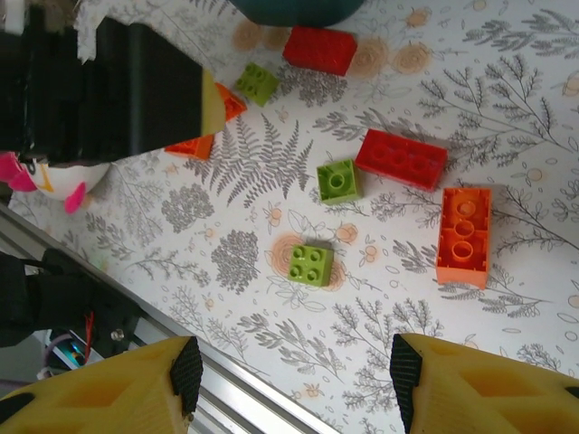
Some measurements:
> In the camera's image, would moving the green lego at column 258, row 83 straight to the right head it toward the plush doll at column 69, row 184?
[a] yes
[b] no
b
> If a pointer moved straight across the picture from right to left, would it pass the plush doll at column 69, row 184 before the green brick at column 340, row 185?
[a] yes
[b] no
b
